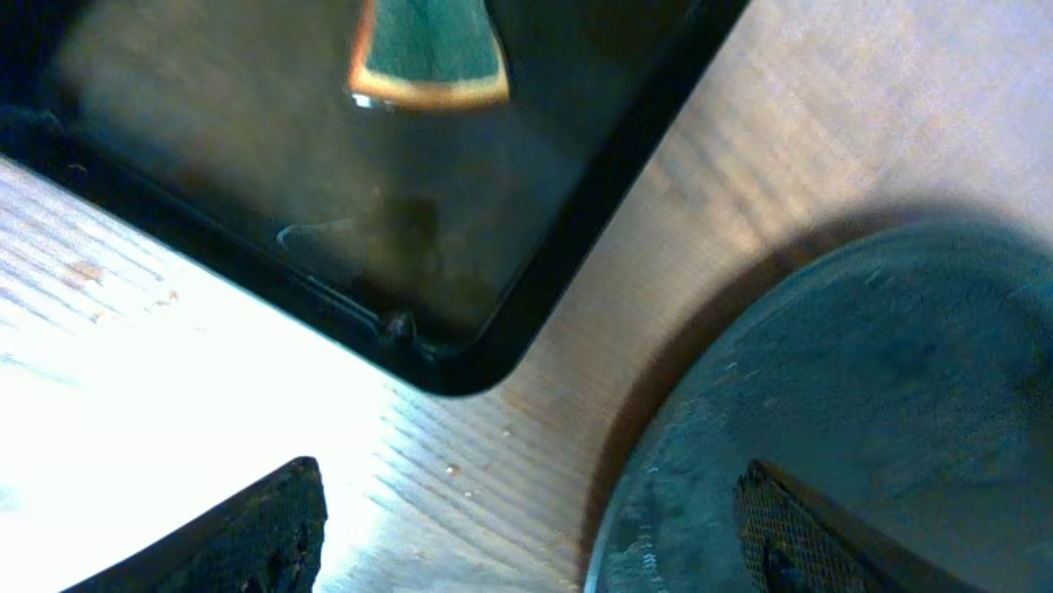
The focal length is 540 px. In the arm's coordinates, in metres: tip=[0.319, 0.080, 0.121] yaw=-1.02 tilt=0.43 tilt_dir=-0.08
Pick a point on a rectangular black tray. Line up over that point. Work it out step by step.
Rectangular black tray: pixel (454, 369)
Spot straight below the gripper: (447, 346)
Gap right in the picture: about 0.002 m
Gap up in the picture: about -0.006 m
Picture right, in the arm's axes = (cos(yaw), sin(yaw)) = (cos(-1.02), sin(-1.02)) = (0.523, -0.852)
Picture up, in the arm's axes = (-sin(yaw), cos(yaw)) = (0.852, 0.523)
Move = gap right * picture right + gap up * picture up = 0.002 * (0.523, -0.852) + (-0.006) * (0.852, 0.523) = (-0.004, -0.005) m
New position = tip + move = (0.319, 0.080) + (-0.004, -0.005) = (0.315, 0.075) m
Distance to move = sqrt((-0.004)^2 + (-0.005)^2) = 0.006 m
Already lined up (within 0.02 m)? 0.006 < 0.02, so yes
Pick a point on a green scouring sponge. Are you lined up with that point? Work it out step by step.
Green scouring sponge: pixel (425, 56)
Spot straight below the gripper: (447, 346)
Gap right in the picture: about -0.010 m
Gap up in the picture: about 0.102 m
Picture right, in the arm's axes = (cos(yaw), sin(yaw)) = (cos(-1.02), sin(-1.02)) = (0.523, -0.852)
Picture up, in the arm's axes = (-sin(yaw), cos(yaw)) = (0.852, 0.523)
Move = gap right * picture right + gap up * picture up = -0.010 * (0.523, -0.852) + 0.102 * (0.852, 0.523) = (0.082, 0.062) m
New position = tip + move = (0.319, 0.080) + (0.082, 0.062) = (0.401, 0.142) m
Distance to move = sqrt(0.082^2 + 0.062^2) = 0.103 m
Lined up (within 0.02 m)? 0.103 >= 0.02, so no
